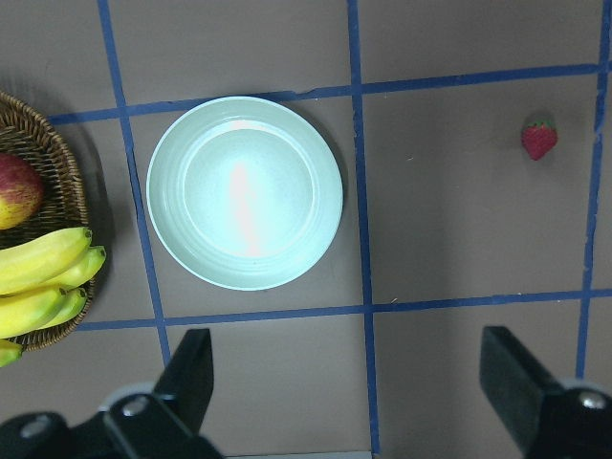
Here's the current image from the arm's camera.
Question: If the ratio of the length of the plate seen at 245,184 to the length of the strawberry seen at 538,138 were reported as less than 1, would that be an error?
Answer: yes

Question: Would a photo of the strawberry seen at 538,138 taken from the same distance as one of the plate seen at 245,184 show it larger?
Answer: no

